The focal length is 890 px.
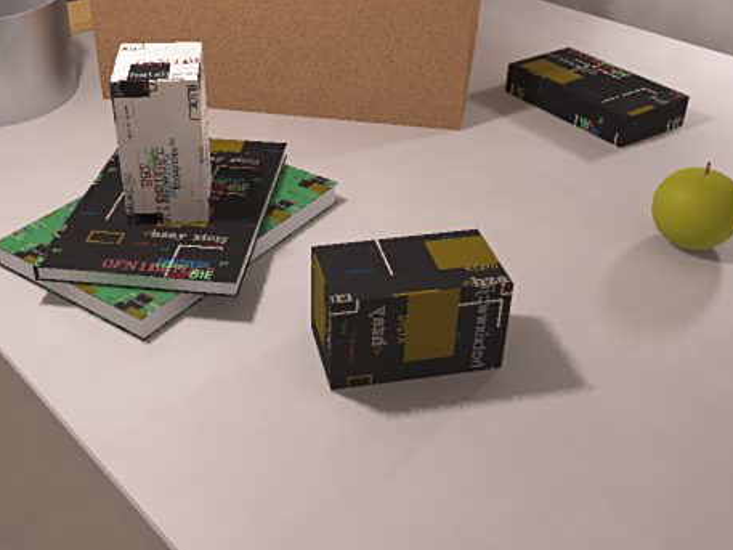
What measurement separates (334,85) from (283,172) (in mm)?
165

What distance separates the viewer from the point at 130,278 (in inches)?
25.72

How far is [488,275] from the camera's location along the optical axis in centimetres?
59.4

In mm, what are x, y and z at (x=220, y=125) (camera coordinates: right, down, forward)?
(-154, -158, 933)

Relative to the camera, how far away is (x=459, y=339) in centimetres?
60.4

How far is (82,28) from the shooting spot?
45.37 inches

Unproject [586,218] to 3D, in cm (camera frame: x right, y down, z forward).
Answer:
(19.3, -5.0, 79.9)

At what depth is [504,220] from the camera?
79.2 centimetres

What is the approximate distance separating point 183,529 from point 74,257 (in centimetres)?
25.3

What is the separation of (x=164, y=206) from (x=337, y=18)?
1.011 feet

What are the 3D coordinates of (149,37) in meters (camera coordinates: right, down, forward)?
(-0.231, -0.253, 0.931)

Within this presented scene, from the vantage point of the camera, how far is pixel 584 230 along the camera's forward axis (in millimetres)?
783

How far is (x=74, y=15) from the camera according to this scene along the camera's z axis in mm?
1174

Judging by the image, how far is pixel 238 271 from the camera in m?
0.66

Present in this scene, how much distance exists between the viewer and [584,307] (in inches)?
27.24
